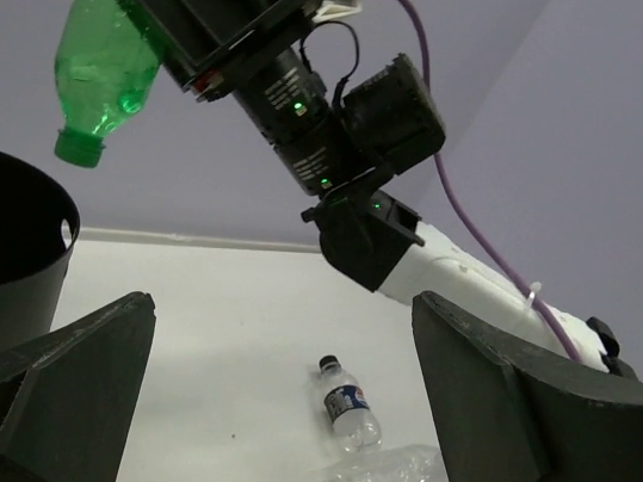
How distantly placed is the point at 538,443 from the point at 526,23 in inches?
40.14

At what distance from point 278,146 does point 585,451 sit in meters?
0.32

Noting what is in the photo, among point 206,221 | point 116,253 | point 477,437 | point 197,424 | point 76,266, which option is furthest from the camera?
point 206,221

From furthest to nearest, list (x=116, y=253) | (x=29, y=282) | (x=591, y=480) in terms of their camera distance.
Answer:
(x=116, y=253), (x=29, y=282), (x=591, y=480)

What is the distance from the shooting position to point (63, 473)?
9.1 cm

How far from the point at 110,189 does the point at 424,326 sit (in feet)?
2.34

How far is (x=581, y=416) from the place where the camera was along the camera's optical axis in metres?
0.06

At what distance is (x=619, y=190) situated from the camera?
0.81 metres

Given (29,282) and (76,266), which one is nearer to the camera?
(29,282)

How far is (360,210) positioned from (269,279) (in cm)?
53.3

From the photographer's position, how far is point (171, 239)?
2.739 ft

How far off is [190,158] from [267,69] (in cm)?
48.7

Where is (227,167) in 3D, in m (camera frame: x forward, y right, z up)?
(0.817, -0.166, 0.129)

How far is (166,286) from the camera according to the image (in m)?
0.72

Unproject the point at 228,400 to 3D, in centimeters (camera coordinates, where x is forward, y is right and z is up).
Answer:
(60.2, -12.2, -20.9)

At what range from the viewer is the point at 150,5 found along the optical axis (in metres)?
0.28

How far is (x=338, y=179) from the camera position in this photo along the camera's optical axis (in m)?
0.36

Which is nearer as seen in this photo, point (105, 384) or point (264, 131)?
point (105, 384)

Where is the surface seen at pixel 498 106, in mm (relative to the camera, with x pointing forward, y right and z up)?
(987, 367, 279)

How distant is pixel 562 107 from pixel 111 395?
0.97 metres

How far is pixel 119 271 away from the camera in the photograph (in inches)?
27.52

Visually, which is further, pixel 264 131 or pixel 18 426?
pixel 264 131

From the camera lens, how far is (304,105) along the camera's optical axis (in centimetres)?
33.5
